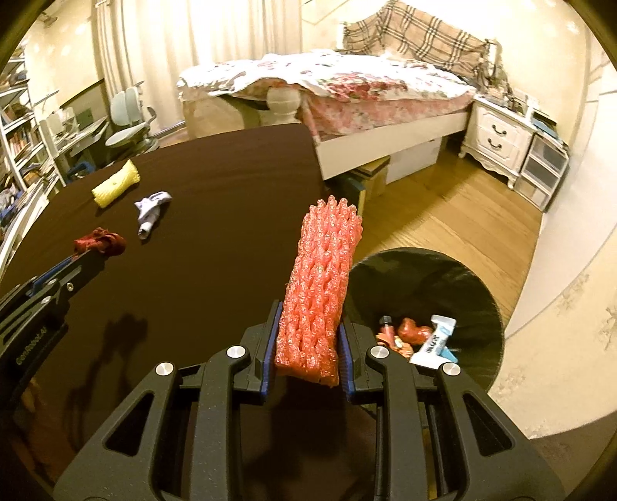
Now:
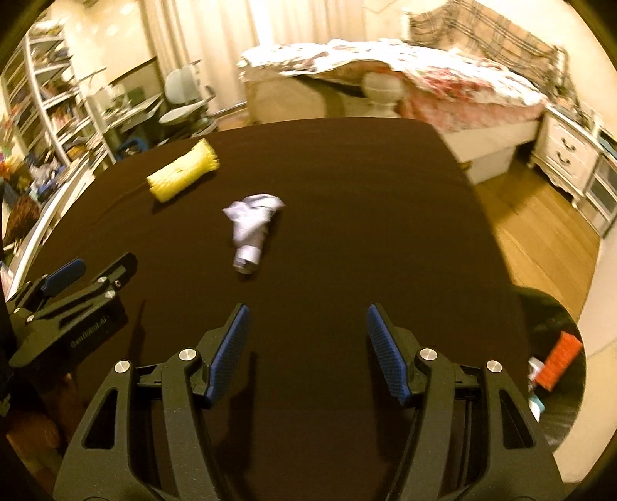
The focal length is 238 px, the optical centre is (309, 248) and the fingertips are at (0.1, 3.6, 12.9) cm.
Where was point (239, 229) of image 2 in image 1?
[141, 214]
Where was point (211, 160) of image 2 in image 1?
[134, 174]
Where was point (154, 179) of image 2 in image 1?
[96, 191]
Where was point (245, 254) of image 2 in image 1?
[141, 227]
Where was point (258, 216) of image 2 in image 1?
[152, 205]
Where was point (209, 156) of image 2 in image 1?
[133, 171]
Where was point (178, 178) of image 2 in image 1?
[113, 189]
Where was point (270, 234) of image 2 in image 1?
[160, 215]
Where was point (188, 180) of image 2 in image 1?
[120, 191]
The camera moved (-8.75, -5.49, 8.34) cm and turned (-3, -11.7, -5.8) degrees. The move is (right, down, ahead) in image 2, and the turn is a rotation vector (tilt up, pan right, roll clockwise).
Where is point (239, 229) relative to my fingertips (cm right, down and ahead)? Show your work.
In image 1: (141, 214)
Lens distortion: too large to triangulate
Depth ≈ 16.5 cm
Right of the camera ≈ -5.0 cm
Down from the camera ≈ -1.4 cm
From the fingertips = (right, down, depth) - fingertips = (-5.0, -1.4, 16.5) - (0.1, 3.6, 12.9) = (-5.1, -5.0, 3.6) cm
Between the fingers? no
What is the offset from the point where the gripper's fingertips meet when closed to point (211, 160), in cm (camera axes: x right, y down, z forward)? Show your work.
In image 1: (134, 174)
Lens distortion: too large to triangulate
Depth ≈ 25.2 cm
Right of the camera ≈ -11.7 cm
Down from the camera ≈ -10.6 cm
From the fingertips = (right, down, depth) - fingertips = (-11.7, -10.6, 25.2) - (0.1, 3.6, 12.9) = (-11.8, -14.2, 12.3) cm
Between the fingers? no
